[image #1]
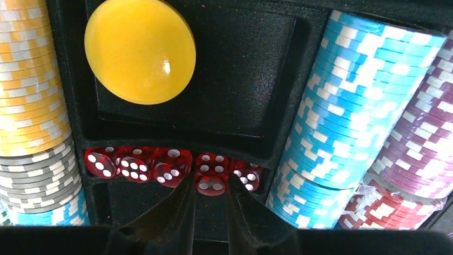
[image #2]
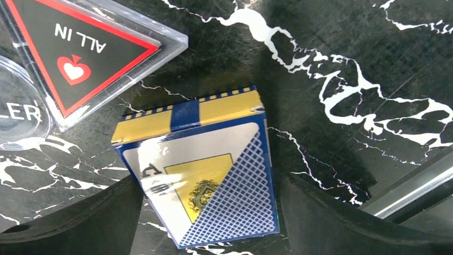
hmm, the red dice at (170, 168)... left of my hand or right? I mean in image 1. left
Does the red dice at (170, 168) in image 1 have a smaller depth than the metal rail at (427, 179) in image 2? yes
